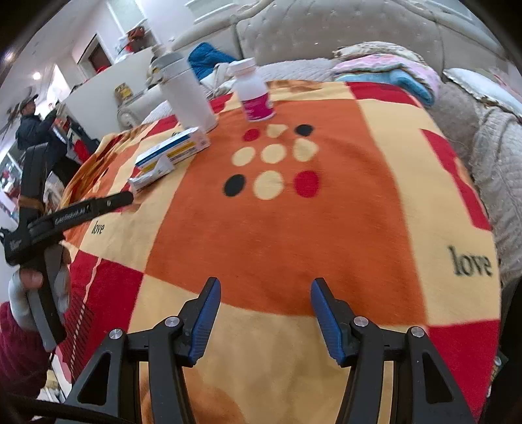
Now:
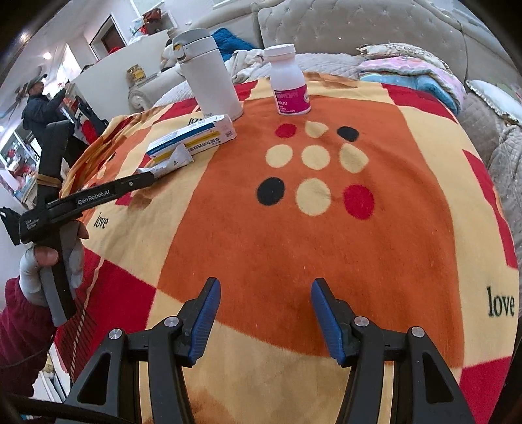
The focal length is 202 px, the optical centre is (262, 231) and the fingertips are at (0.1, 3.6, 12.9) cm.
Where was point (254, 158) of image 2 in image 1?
[223, 161]
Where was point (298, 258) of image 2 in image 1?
[253, 234]
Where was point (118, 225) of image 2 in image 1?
[113, 229]
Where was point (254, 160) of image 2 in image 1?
[223, 162]
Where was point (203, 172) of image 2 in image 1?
[182, 177]
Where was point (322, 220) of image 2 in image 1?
[274, 202]
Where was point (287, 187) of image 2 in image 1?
[248, 180]
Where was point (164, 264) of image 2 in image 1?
[150, 253]
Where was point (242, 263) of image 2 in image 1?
[210, 244]
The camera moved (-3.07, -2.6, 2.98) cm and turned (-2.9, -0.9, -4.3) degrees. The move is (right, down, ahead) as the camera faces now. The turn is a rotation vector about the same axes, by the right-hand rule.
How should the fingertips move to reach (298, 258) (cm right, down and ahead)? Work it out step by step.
Same point in image 1: (253, 234)
Lens distortion: small
With the camera's turn undone = (253, 234) rotated by (2.9, 0.9, 4.3) degrees = (256, 223)
Parallax in x = 256 - 298 = -42 px
Pixels from centre = 256 - 262 = -6 px
Depth = (focal length * move right - pixels from centre * move ahead) / parallax = (202 * (-3.07) - (-6) * 2.98) / (-42) = (-620.14 - (-17.88)) / (-42) = -602.26 / (-42) = 14.3 cm
Right of the camera = (x - centre x) * depth / focal length = (298 - 262) * 14.3 / 202 = 2.5 cm
Down from the camera = (y - centre y) * depth / focal length = (258 - 231) * 14.3 / 202 = 1.9 cm
Offset = (right, down, depth) - fingertips = (2.5, 1.9, 14.3) - (0.1, 3.6, 12.9) = (2.4, -1.7, 1.4) cm
If I closed now, would that point be between the fingertips? no
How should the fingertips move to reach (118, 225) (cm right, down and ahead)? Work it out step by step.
Same point in image 1: (113, 229)
Lens distortion: too large to triangulate
Depth by eye: about 23.3 cm
Right of the camera: about -20.4 cm
Down from the camera: about -0.8 cm
Offset = (right, down, depth) - fingertips = (-20.4, -0.8, 23.3) - (0.1, 3.6, 12.9) = (-20.5, -4.4, 10.4) cm
If I closed now, would that point be between the fingertips? no
